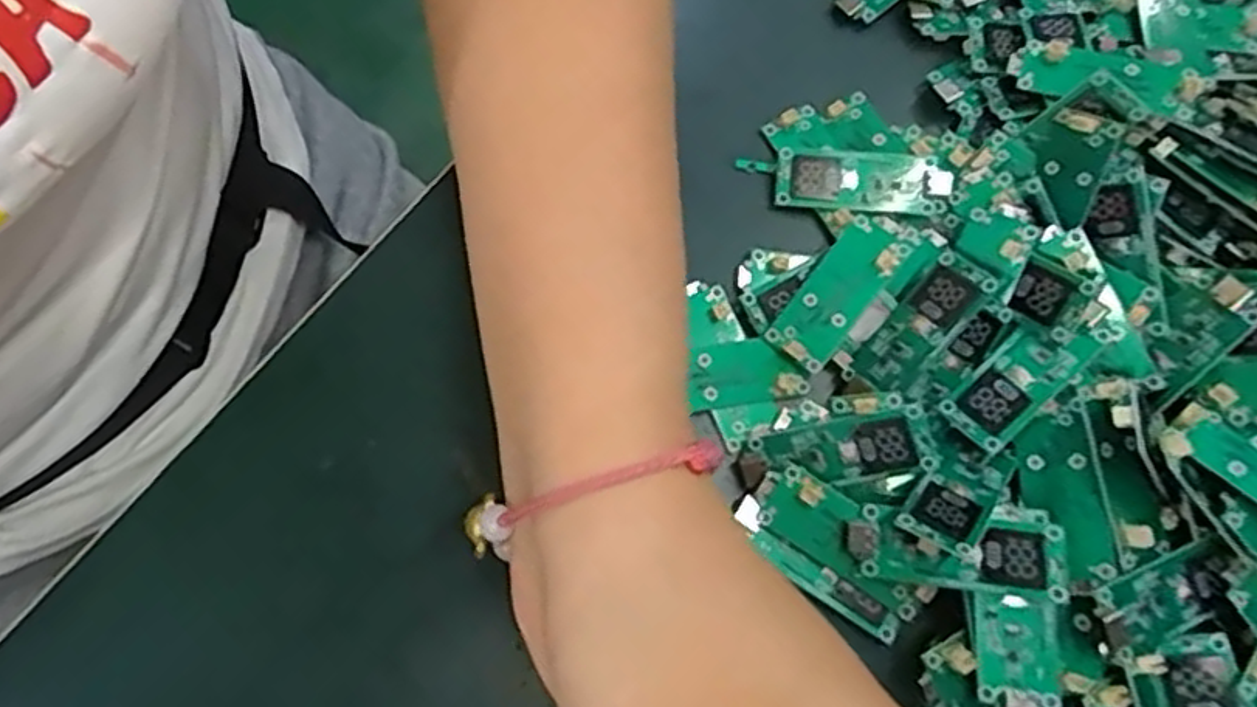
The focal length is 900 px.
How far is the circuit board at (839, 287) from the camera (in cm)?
26.8
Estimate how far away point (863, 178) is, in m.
0.279
